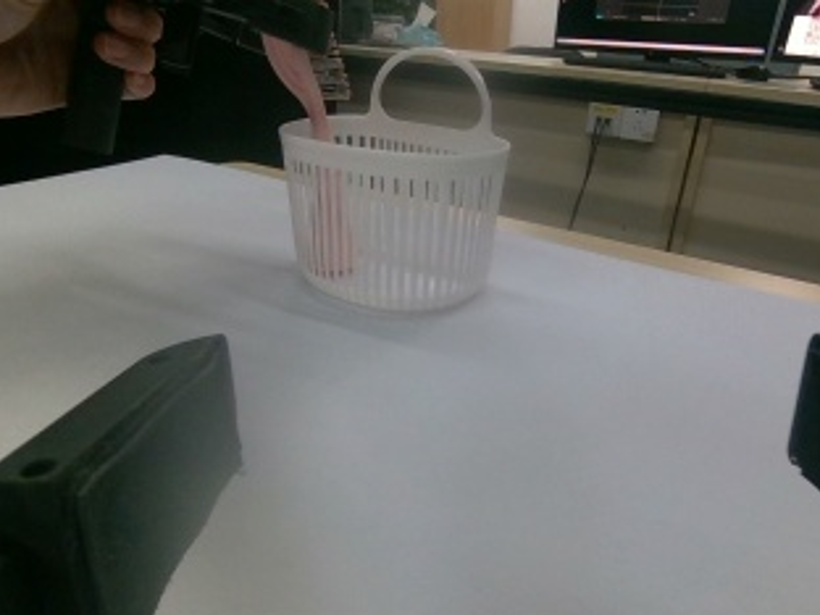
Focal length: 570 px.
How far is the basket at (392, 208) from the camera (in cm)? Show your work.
Actual size ≈ 12.3 cm
Edge pixels: (287, 172), (502, 185)
Size in the image = √((502 - 287)² + (185 - 172)²) = 215 px
Depth = focal length · actual size / size in the image = 570 · 12.3 / 215 = 32.6 cm
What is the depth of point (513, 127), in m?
1.522
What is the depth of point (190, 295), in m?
0.344
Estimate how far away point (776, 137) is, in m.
1.268
